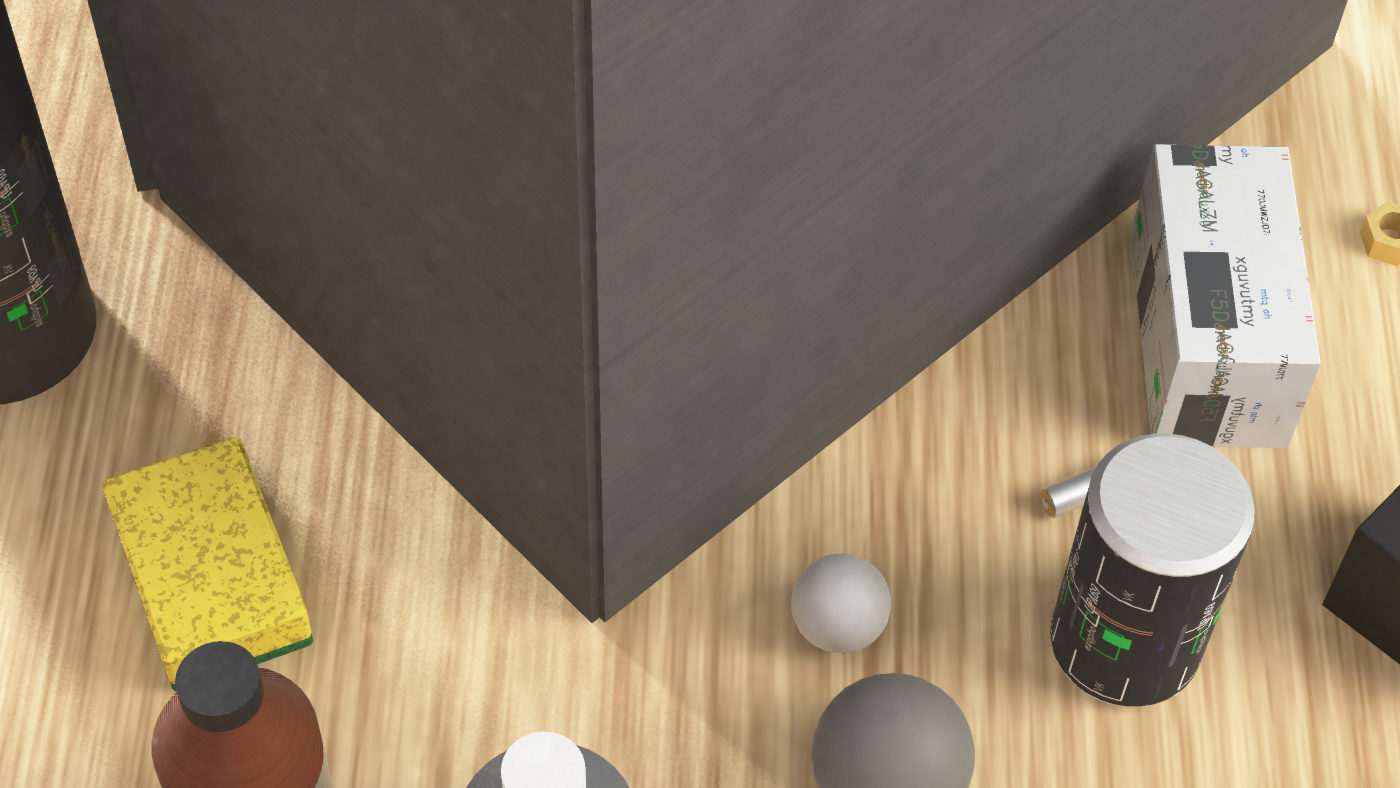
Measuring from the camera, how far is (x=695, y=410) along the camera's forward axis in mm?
1042

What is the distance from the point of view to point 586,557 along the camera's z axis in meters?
1.074

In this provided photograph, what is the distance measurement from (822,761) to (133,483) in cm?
32.7

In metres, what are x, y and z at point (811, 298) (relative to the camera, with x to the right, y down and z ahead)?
(0.046, -0.039, 1.052)

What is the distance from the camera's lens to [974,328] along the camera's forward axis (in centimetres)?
120.9

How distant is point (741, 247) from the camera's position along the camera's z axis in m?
0.974

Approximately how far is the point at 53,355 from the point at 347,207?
0.200 meters

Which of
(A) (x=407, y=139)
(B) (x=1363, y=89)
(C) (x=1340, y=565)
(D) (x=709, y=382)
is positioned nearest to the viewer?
(A) (x=407, y=139)

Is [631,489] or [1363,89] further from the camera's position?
[1363,89]

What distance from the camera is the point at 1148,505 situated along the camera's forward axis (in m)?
1.015

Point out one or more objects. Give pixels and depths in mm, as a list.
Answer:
- can [1150, 568]: 1003 mm
- ball [841, 603]: 1081 mm

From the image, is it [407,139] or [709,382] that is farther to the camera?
[709,382]

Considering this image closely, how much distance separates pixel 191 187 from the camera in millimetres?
1194

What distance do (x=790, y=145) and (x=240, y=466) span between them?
1.044 feet

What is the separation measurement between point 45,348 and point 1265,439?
0.555 meters

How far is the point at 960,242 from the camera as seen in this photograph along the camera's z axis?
3.698 ft

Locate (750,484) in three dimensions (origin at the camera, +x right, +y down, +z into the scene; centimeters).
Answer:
(2.2, 4.0, 113.5)

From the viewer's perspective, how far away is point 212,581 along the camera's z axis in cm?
109.2
